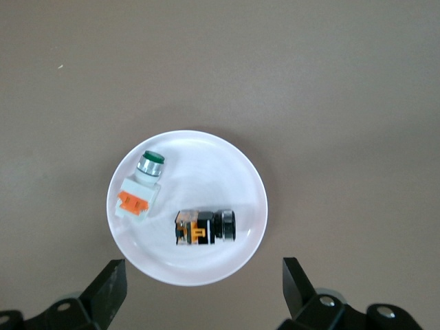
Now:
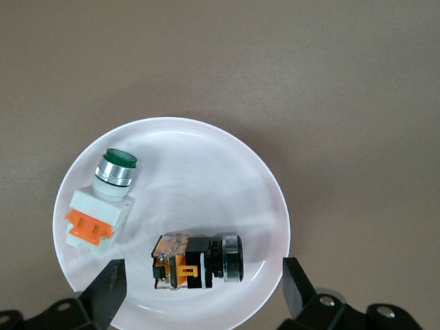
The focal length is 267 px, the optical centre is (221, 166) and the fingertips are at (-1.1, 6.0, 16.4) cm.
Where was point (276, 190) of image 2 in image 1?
[259, 182]
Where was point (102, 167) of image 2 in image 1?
[142, 162]
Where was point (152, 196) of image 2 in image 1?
[173, 184]
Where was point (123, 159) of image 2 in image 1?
[156, 158]
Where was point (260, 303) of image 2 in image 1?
[247, 257]
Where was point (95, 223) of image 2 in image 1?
[137, 200]
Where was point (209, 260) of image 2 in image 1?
[213, 225]
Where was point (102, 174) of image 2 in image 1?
[142, 167]
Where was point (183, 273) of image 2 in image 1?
[195, 234]
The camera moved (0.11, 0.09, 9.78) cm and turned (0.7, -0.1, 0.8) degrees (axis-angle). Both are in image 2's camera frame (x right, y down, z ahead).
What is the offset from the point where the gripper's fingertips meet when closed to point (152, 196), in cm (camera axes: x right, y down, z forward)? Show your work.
Same point in image 1: (173, 184)
Lens distortion: small
Corrected for the turn = (173, 184) rotated by (-0.7, 0.1, -0.8) degrees = (174, 188)
Disparity in x = 174 - 152 = 22 px
Pixels from centre = 174 - 221 = -47 px
Depth = (focal length * move right - pixels from centre * move ahead) / disparity = (267 * 0.11 - (-47) * 9.78) / 22 = (29.37 - (-459.66)) / 22 = 489.03 / 22 = 22.2 cm
Right of the camera = (x - centre x) * depth / focal length = (152 - 221) * 22.2 / 267 = -5.7 cm
Down from the camera = (y - centre y) * depth / focal length = (196 - 166) * 22.2 / 267 = 2.5 cm
Offset = (right, down, depth) - fingertips = (-5.7, 2.5, 22.2) - (-1.1, 6.0, 16.4) = (-4.6, -3.5, 5.8) cm
Between the fingers? no
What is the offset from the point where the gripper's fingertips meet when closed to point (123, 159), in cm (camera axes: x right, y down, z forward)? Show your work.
Same point in image 1: (156, 158)
Lens distortion: small
Corrected for the turn = (156, 158) rotated by (-0.7, 0.1, -0.8) degrees = (156, 162)
Disparity in x = 156 - 123 = 33 px
Pixels from centre = 156 - 221 = -65 px
Depth = (focal length * move right - pixels from centre * move ahead) / disparity = (267 * 0.11 - (-65) * 9.78) / 33 = (29.37 - (-635.7)) / 33 = 665.07 / 33 = 20.2 cm
Right of the camera = (x - centre x) * depth / focal length = (123 - 221) * 20.2 / 267 = -7.4 cm
Down from the camera = (y - centre y) * depth / focal length = (159 - 166) * 20.2 / 267 = -0.5 cm
Offset = (right, down, depth) - fingertips = (-7.4, -0.5, 20.2) - (-1.1, 6.0, 16.4) = (-6.3, -6.5, 3.8) cm
Between the fingers? no
